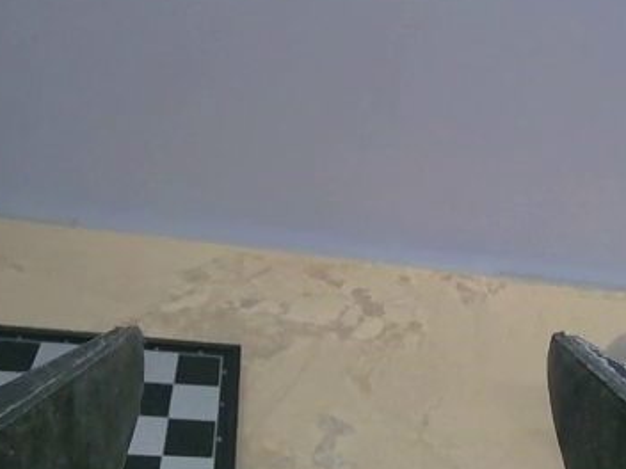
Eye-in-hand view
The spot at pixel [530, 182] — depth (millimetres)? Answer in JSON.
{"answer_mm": 782}
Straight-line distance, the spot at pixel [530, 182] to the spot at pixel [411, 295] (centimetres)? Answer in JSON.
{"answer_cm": 19.6}
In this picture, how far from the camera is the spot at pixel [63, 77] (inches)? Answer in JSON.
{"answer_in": 27.8}
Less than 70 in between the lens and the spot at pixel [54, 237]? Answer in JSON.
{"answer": true}
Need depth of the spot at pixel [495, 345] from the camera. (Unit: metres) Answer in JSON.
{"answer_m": 0.698}
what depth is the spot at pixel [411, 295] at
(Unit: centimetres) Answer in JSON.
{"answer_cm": 74.5}
